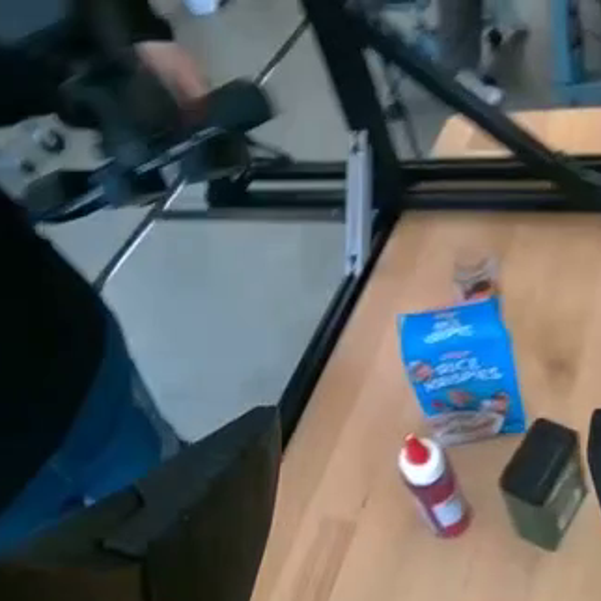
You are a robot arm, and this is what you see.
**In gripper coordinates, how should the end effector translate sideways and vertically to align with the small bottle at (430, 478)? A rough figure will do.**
right by 2 centimetres, then down by 17 centimetres

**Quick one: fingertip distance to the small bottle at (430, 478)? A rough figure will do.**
29 centimetres

